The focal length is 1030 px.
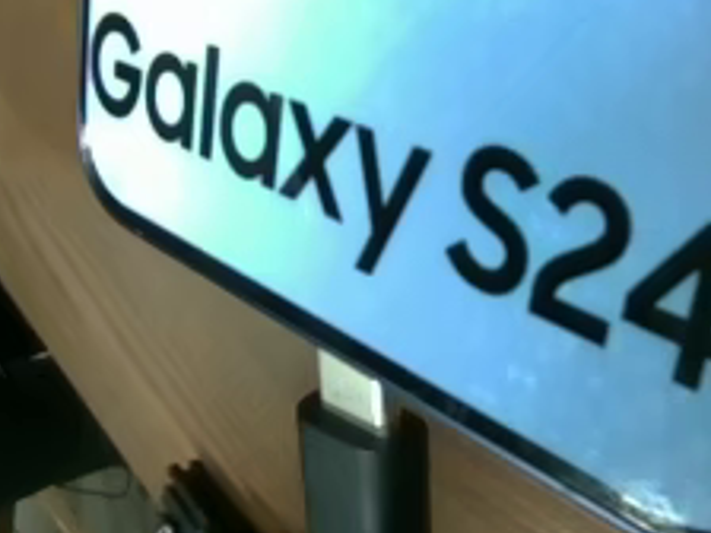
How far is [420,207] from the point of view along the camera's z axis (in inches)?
2.75

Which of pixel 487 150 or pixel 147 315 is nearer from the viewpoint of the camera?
pixel 487 150

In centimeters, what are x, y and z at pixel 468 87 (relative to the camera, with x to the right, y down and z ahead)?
(0.7, -1.1, 6.6)

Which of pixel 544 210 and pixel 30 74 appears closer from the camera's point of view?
pixel 544 210

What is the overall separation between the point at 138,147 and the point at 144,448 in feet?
1.873

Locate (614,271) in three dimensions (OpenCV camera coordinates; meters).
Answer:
(0.015, 0.000, 0.061)

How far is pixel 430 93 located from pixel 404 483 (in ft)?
0.106

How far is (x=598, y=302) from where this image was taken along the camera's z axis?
62 millimetres

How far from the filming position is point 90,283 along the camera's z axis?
69.0cm

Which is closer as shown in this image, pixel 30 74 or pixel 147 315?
pixel 147 315

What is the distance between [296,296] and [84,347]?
0.647 m

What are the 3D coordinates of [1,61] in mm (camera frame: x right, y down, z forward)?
(-268, -155, 796)

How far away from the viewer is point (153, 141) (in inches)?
3.54

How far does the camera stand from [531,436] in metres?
0.066

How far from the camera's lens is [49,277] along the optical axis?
745 millimetres

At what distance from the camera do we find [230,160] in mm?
83

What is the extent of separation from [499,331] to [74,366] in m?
0.684

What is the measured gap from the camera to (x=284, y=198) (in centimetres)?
7.9

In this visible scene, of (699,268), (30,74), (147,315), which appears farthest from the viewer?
(30,74)

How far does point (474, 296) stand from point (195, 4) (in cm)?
3.5

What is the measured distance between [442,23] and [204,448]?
53.4 cm

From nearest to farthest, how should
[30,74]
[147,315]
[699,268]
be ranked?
[699,268], [147,315], [30,74]

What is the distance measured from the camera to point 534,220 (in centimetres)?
6.4
